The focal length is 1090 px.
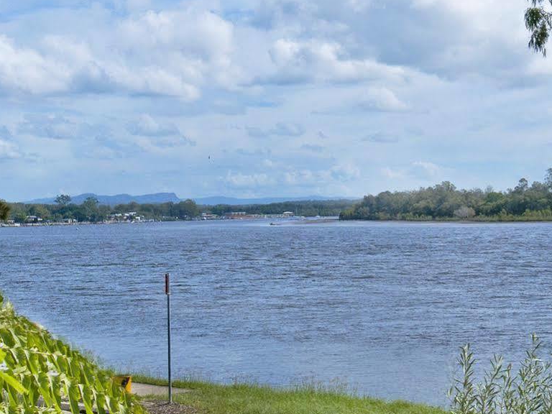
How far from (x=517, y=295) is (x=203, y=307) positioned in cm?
1420

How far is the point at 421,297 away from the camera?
48.8 metres

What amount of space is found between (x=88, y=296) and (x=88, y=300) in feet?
8.21

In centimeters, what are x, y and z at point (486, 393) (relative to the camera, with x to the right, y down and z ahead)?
(113, 100, 579)

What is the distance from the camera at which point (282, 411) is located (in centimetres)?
1551

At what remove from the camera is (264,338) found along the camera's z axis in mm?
34679

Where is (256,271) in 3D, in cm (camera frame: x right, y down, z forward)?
(-125, 434, 7476)

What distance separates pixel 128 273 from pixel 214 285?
673 inches

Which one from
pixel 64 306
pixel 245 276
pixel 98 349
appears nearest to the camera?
pixel 98 349

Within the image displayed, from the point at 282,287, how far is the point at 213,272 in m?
17.7

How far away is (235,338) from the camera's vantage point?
3487 cm

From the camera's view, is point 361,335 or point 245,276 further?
point 245,276

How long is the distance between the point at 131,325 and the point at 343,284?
2056 cm

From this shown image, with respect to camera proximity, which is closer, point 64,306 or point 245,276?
point 64,306

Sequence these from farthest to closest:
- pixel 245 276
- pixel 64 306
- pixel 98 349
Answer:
pixel 245 276 → pixel 64 306 → pixel 98 349

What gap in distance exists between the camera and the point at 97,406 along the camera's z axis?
4.75 metres

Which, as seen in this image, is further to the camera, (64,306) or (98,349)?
(64,306)

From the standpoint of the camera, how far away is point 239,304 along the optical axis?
4819cm

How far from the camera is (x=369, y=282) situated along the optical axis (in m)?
59.7

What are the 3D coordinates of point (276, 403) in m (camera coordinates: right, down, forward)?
(0.03, 2.90, 16.37)

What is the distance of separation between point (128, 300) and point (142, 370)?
87.5 ft

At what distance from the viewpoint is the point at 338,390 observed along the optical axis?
19.9 m

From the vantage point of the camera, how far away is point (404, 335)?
34236 millimetres
